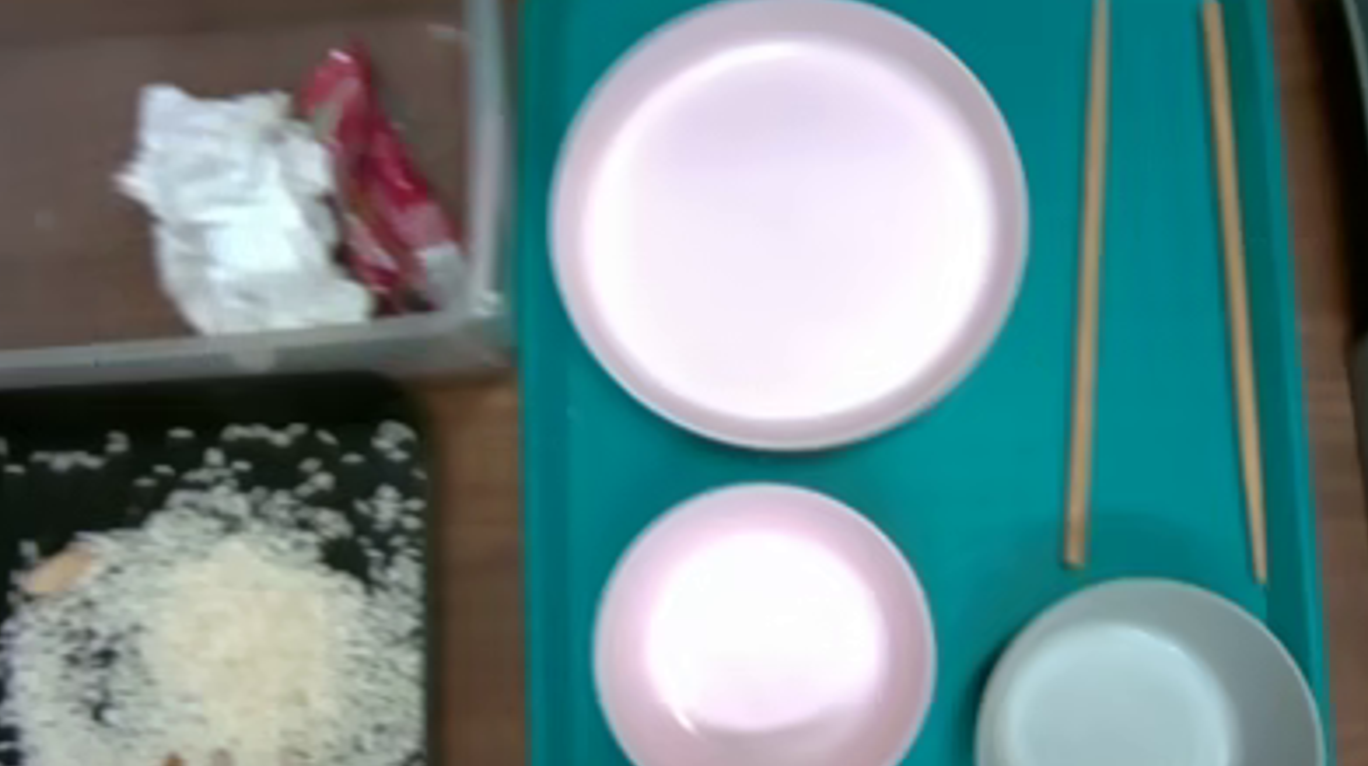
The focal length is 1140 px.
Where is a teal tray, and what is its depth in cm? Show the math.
Location: (953, 480)
Endpoints: (523, 425), (1299, 398)
Span in the image = √((1299 − 523)² + (425 − 398)²) = 776 px
True span ≈ 30.4 cm
Distance from the camera = focal length × true span ÷ span in the image = 1140 × 30.4 ÷ 776 = 44.7 cm
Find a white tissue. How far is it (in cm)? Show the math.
Location: (229, 176)
Endpoints: (155, 232), (330, 181)
Span in the image = √((330 − 155)² + (232 − 181)²) = 182 px
True span ≈ 7.3 cm
Distance from the camera = focal length × true span ÷ span in the image = 1140 × 7.3 ÷ 182 = 45.7 cm
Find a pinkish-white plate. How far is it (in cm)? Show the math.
Location: (767, 624)
Endpoints: (596, 654), (932, 654)
Span in the image = 932 − 596 = 336 px
True span ≈ 12.2 cm
Distance from the camera = focal length × true span ÷ span in the image = 1140 × 12.2 ÷ 336 = 41.4 cm
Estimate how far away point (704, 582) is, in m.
0.437
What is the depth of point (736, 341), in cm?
45.9
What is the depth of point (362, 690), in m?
0.454
